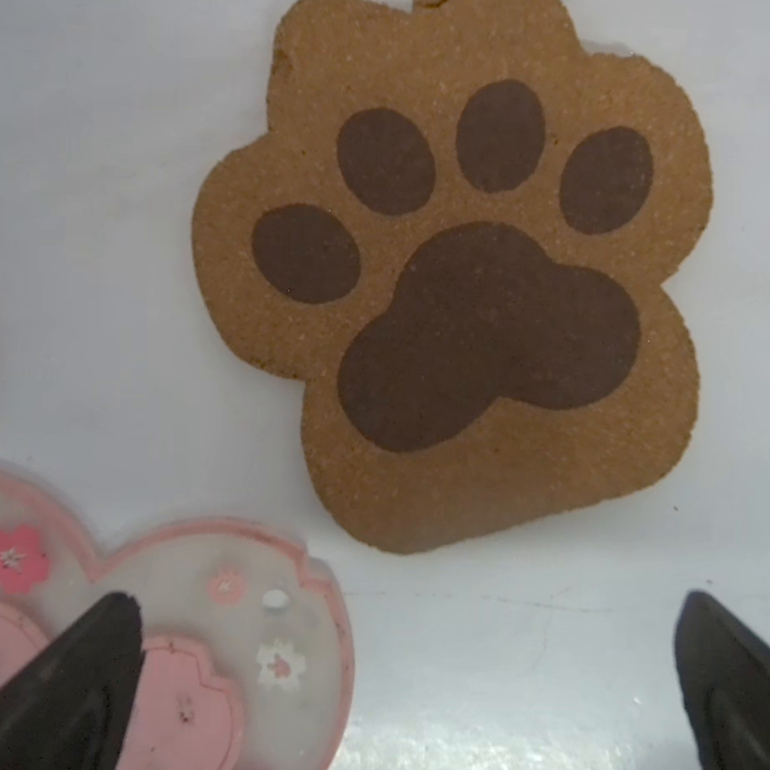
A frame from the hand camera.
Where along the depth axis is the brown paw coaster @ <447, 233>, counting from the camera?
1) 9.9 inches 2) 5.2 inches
2) 5.2 inches
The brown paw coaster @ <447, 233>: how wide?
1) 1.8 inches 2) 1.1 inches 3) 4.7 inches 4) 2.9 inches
3) 4.7 inches
